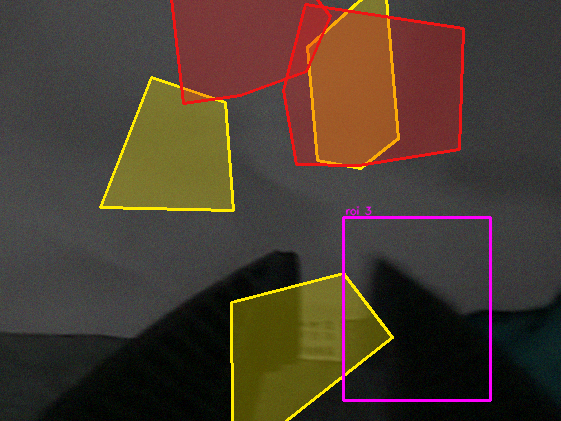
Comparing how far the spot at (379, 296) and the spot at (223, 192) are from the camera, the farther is the spot at (223, 192).
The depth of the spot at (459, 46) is 15 cm.
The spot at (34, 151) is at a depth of 17 cm.
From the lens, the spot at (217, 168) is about 17 cm away.
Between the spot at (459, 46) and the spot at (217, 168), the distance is 6 cm.
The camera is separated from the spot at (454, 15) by 15 cm.
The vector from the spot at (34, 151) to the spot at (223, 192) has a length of 4 cm.
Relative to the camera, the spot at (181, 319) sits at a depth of 11 cm.
